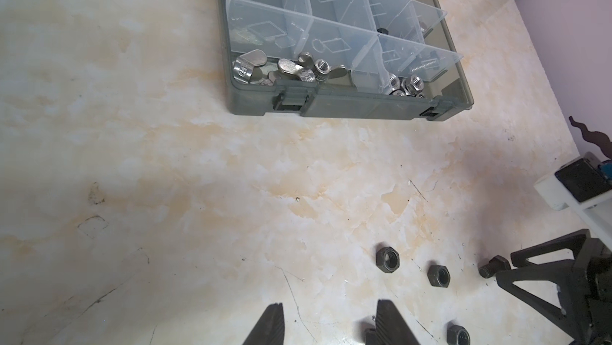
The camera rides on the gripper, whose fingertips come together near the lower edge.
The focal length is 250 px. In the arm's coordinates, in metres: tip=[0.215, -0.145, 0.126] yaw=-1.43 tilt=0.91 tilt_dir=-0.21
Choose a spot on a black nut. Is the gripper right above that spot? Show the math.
Black nut: at (458, 337)
Where the gripper would land: (263, 299)
Gap right in the picture ≈ 0.201 m
Gap up in the picture ≈ -0.039 m
Picture right, in the arm's axes = (cos(yaw), sin(yaw)) = (cos(-1.43), sin(-1.43)) = (0.140, -0.990)
Picture up, in the arm's axes = (-sin(yaw), cos(yaw)) = (0.990, 0.140)
Move = gap right × picture right + gap up × picture up = 0.201 × (0.140, -0.990) + (-0.039) × (0.990, 0.140) = (-0.010, -0.204) m
Target = tip + move = (0.215, -0.145) + (-0.010, -0.204) = (0.205, -0.349) m
Distance to move = √((-0.010)² + (-0.204)²) = 0.204 m
Lined up (within 0.02 m)? 0.204 ≥ 0.02, so no
